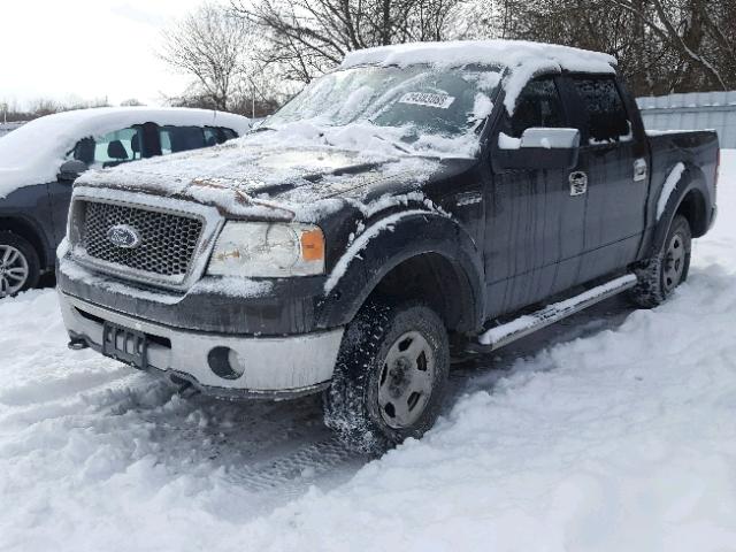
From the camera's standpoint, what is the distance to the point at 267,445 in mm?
3537

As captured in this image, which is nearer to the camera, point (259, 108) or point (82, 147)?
point (82, 147)

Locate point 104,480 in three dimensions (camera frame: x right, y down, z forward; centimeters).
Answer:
(-115, 89, 310)

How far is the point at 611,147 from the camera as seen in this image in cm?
462

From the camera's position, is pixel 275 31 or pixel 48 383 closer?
pixel 48 383

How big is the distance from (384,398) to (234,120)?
534cm

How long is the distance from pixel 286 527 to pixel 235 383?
0.61 meters

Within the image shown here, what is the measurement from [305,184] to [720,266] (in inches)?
187

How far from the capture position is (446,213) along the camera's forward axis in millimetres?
3395

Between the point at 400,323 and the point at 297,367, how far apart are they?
0.56 m

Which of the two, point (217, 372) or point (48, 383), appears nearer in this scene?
point (217, 372)

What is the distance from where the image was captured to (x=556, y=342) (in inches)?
196

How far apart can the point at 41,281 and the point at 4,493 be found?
13.7 feet

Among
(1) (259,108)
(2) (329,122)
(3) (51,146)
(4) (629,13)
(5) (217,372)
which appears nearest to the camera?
(5) (217,372)

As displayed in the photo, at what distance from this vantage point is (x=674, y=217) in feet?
18.4

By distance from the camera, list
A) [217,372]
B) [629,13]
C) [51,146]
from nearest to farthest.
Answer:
[217,372] < [51,146] < [629,13]

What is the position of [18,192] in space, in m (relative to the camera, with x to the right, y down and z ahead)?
(-3.00, -0.72, 6.14)

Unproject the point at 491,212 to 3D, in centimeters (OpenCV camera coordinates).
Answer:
(64, -33, 367)

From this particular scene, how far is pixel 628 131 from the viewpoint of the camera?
490cm

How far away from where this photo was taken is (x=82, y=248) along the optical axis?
3.55 m

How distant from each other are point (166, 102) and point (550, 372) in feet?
127

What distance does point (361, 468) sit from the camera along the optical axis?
3.25 metres

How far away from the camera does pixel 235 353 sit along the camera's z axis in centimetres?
292
